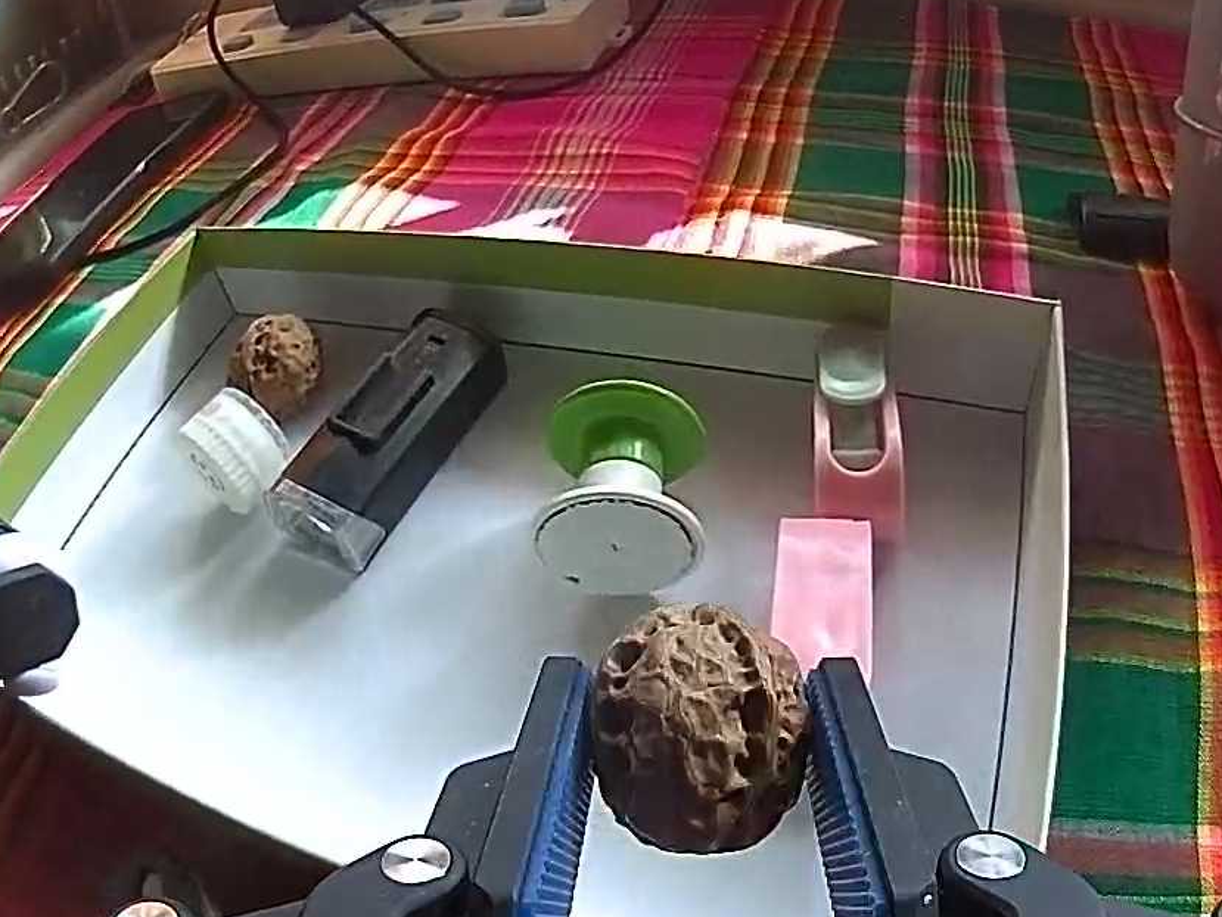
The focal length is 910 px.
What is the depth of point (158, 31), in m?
0.52
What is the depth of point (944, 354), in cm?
20.2
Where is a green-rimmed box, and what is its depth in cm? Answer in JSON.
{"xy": [298, 696], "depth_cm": 17.6}
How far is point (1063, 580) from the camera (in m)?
0.14
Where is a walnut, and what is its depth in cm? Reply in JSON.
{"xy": [699, 723], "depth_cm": 10.3}
